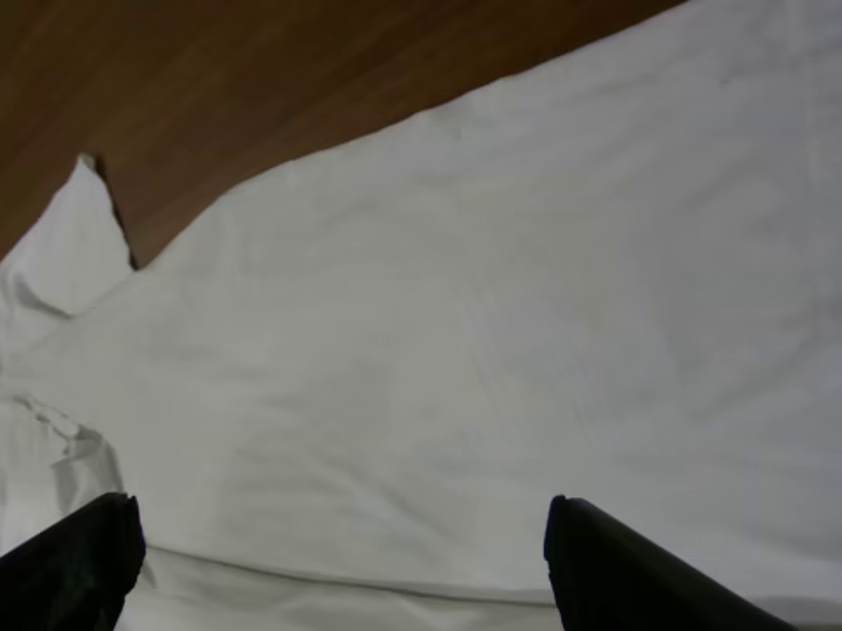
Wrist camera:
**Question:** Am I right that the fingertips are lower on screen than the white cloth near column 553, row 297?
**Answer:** Yes.

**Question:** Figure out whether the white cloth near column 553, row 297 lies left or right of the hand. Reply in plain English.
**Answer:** That's right.

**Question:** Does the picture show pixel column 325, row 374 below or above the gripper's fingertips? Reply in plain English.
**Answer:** Pixel column 325, row 374 appears above the gripper's fingertips in the picture.

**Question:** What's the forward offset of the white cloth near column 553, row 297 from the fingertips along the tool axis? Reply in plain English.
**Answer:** Approximately 16.5 cm.

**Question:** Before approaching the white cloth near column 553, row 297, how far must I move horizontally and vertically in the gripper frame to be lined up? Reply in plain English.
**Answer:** The gripper should go 9.3 cm right and 2.8 cm down.

